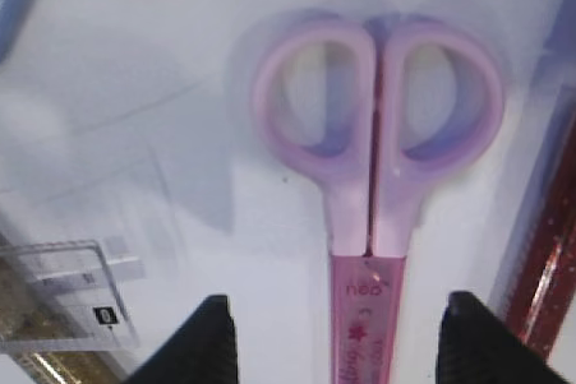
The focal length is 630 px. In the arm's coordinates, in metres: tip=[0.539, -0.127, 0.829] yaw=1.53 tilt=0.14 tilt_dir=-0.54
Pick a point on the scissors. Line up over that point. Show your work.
Scissors: at (377, 179)
Going straight down, the gripper lands at: (340, 228)
Error right in the image ~ 0.008 m
Error up in the image ~ 0.012 m
Image right, in the arm's axes = (cos(yaw), sin(yaw)) = (cos(1.53), sin(1.53)) = (0.041, 0.999)
Image up, in the arm's axes = (-sin(yaw), cos(yaw)) = (-0.999, 0.041)
Move = error right * image right + error up * image up = 0.008 * (0.041, 0.999) + 0.012 * (-0.999, 0.041) = (-0.012, 0.008) m
Goal = tip + move = (0.539, -0.127) + (-0.012, 0.008) = (0.527, -0.119) m
Distance to move = sqrt((-0.012)**2 + 0.008**2) = 0.014 m
Already lined up (within 0.02 m)? 0.014 < 0.02, so yes
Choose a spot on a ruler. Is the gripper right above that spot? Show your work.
Ruler: at (36, 299)
Going straight down, the gripper lands at: (340, 228)
Error right in the image ~ -0.074 m
Error up in the image ~ -0.021 m
Image right, in the arm's axes = (cos(yaw), sin(yaw)) = (cos(1.53), sin(1.53)) = (0.041, 0.999)
Image up, in the arm's axes = (-sin(yaw), cos(yaw)) = (-0.999, 0.041)
Move = error right * image right + error up * image up = -0.074 * (0.041, 0.999) + (-0.021) * (-0.999, 0.041) = (0.018, -0.075) m
Goal = tip + move = (0.539, -0.127) + (0.018, -0.075) = (0.557, -0.202) m
Distance to move = sqrt(0.018**2 + (-0.075)**2) = 0.077 m
Lined up (within 0.02 m)? 0.077 >= 0.02, so no
